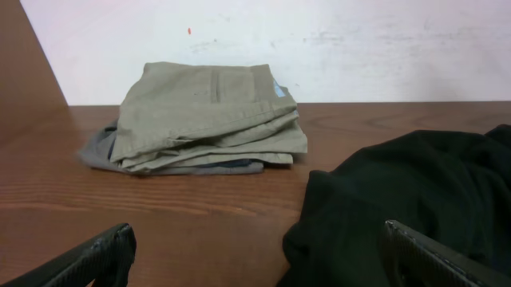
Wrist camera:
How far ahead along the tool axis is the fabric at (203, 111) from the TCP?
28.9 cm forward.
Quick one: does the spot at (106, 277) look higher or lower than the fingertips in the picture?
In the picture, the spot at (106, 277) appears lower than the fingertips.
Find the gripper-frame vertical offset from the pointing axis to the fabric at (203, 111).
For the arm to point straight at the fabric at (203, 111), its up/down shift in the gripper frame is 5.1 cm down.
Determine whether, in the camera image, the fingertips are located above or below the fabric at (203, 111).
The fingertips appear below the fabric at (203, 111) in the camera image.
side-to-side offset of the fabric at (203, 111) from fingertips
7.9 cm to the left to line up with the fabric at (203, 111).
